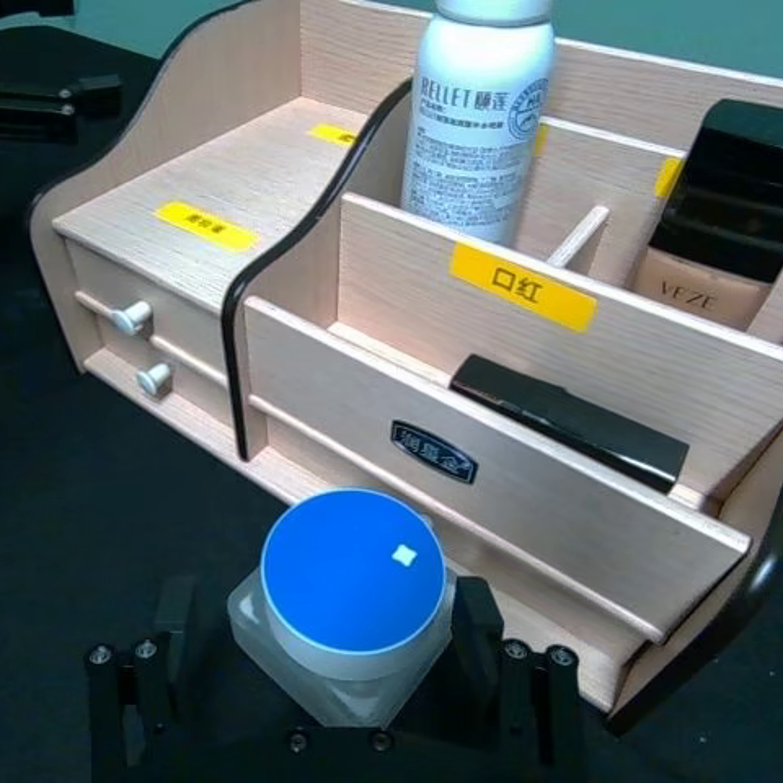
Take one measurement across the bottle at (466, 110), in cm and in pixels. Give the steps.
Actual size ~ 4.2 cm
Edges: (413, 100), (537, 124)
Size in pixels = sqrt((537 - 413)**2 + (124 - 100)**2) = 126 px
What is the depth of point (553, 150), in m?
0.243
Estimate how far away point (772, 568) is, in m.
0.143
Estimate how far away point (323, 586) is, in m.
0.186
